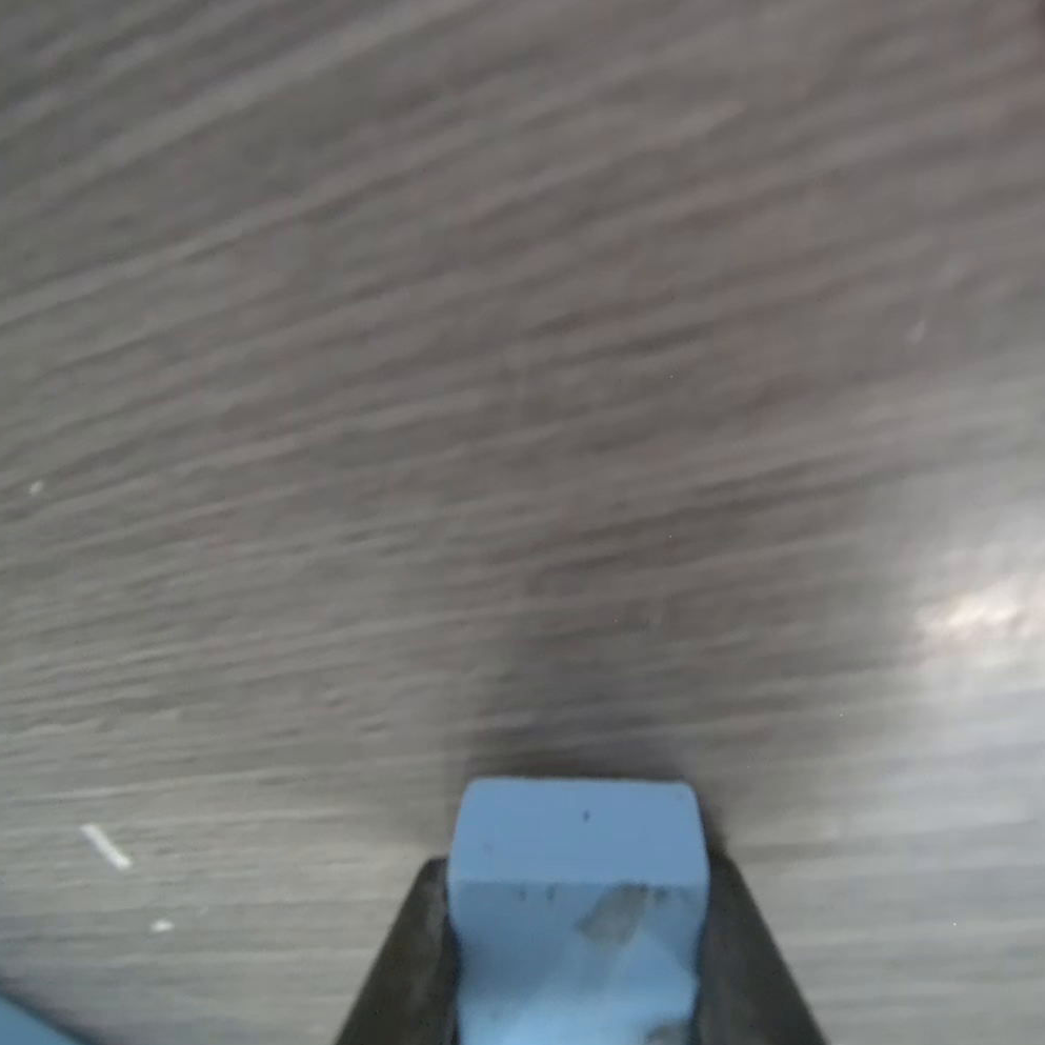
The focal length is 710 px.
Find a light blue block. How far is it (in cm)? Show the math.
Location: (577, 865)
Opposite edges: (461, 970), (696, 970)
Apparent size = 696 - 461 = 235 px
True size: about 2.5 cm
Depth = focal length * true size / apparent size = 710 * 2.5 / 235 = 7.6 cm
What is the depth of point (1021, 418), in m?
0.064
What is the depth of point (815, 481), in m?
0.070
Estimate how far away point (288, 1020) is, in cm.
12.5
